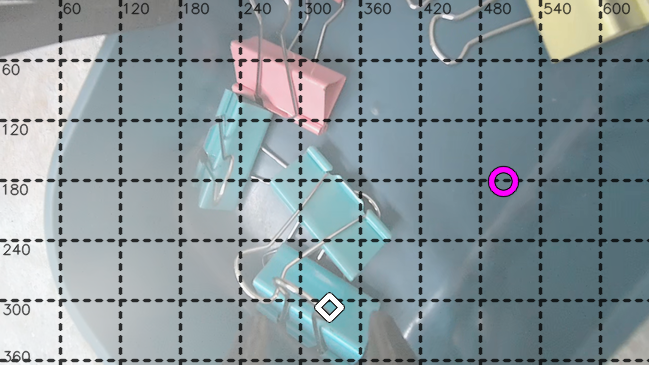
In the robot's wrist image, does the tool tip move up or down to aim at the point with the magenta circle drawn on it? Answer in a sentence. Shift up.
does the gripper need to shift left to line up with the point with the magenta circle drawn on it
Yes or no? No
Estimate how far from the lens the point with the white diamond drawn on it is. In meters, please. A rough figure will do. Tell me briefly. About 0.14 metres from the camera.
